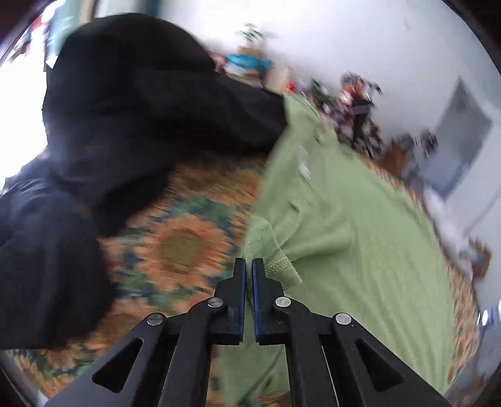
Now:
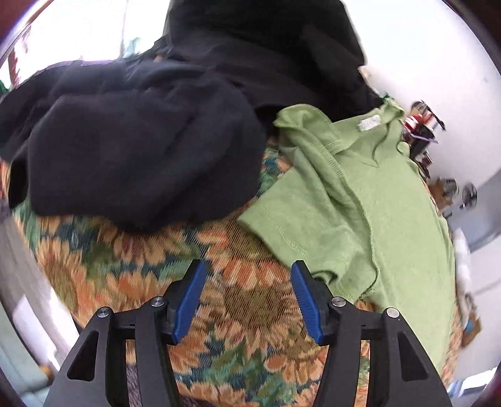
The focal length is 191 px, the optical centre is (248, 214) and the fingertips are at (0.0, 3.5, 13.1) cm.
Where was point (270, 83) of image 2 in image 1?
[117, 159]
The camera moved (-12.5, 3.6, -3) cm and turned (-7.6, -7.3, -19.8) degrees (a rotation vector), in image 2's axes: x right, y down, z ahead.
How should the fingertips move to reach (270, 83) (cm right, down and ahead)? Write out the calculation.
In image 1: (117, 159)
Lens distortion: too large to triangulate
Estimated depth ≈ 19.7 cm
Right of the camera ≈ 2.7 cm
Down from the camera ≈ -16.3 cm
Offset = (right, down, depth) - fingertips = (2.7, -16.3, 19.7) - (0.0, 3.5, 13.1) = (2.7, -19.8, 6.6) cm
Between the fingers? no
